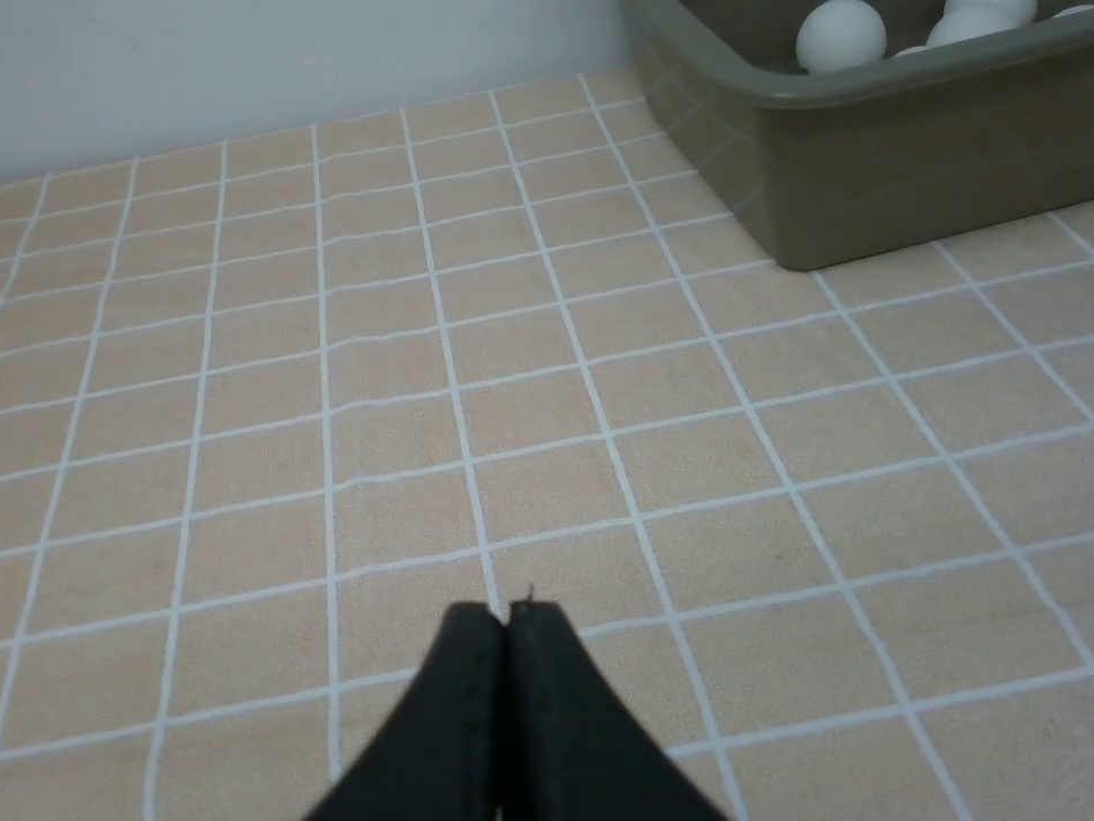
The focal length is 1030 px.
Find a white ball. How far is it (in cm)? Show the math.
Location: (840, 35)
Edge pixels: (798, 37), (886, 37)
Apparent span = 886 − 798 = 88 px
True span ≈ 3.8 cm
Distance = focal length × true span ÷ apparent span = 1030 × 3.8 ÷ 88 = 44.5 cm
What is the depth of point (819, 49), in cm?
46.8
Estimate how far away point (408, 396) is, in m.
0.374
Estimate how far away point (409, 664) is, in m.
0.287
